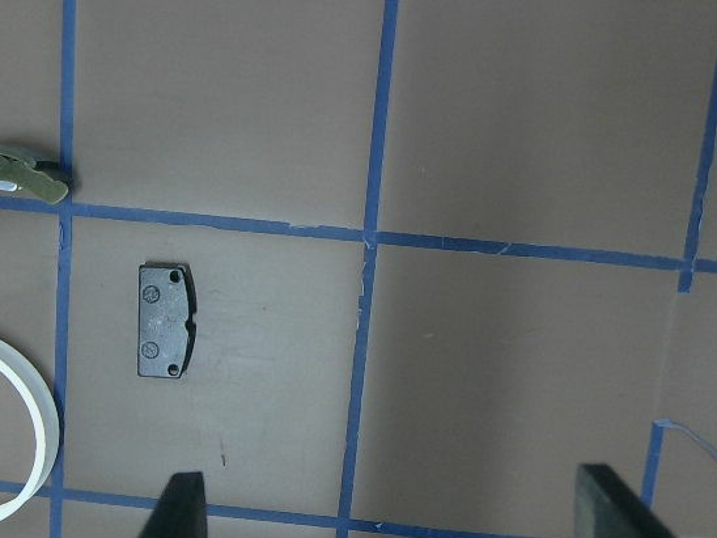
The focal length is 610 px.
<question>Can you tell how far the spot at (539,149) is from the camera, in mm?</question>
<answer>457 millimeters</answer>
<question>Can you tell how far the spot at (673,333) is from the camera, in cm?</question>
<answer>47.6 centimeters</answer>
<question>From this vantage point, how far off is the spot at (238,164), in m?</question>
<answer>0.460 meters</answer>
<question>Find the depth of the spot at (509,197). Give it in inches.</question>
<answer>18.2 inches</answer>
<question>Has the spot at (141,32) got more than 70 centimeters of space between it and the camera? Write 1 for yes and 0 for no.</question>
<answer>0</answer>
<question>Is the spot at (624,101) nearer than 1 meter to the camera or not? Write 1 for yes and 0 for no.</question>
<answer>1</answer>
